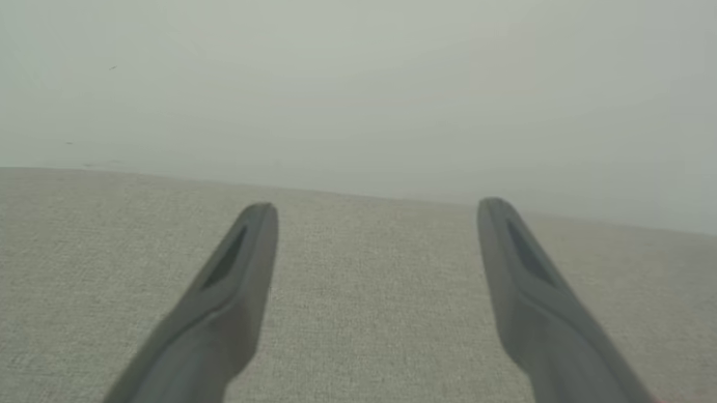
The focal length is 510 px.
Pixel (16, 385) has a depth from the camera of 27.0 cm.
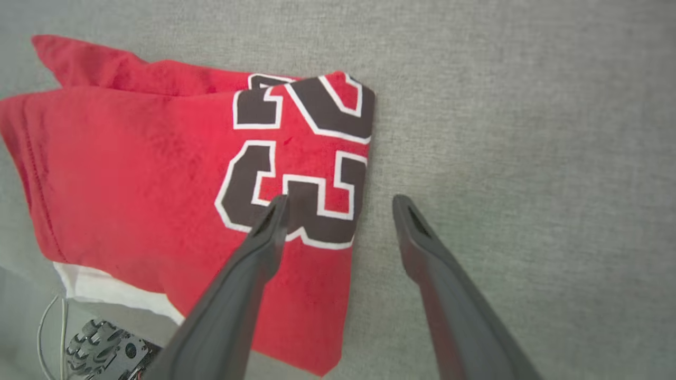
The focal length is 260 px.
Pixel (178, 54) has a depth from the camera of 17.7 cm.
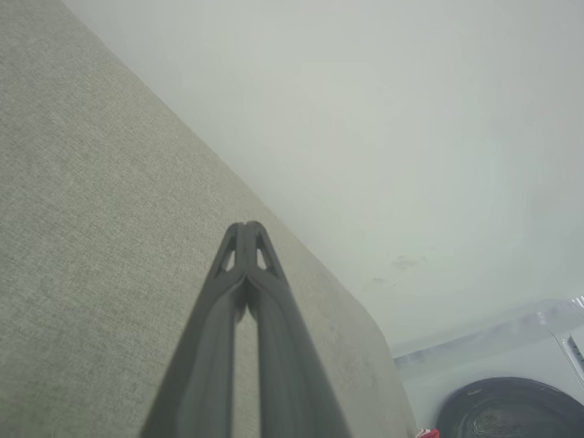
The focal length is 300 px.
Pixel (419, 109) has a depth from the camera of 63.9 cm.
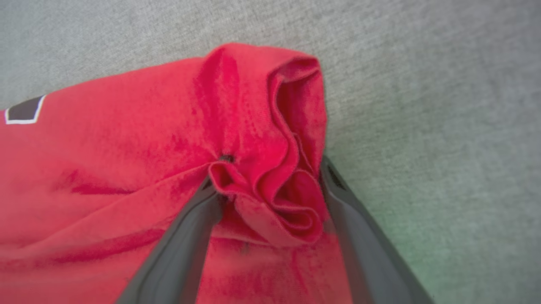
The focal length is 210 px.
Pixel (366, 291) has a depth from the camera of 5.7 cm.
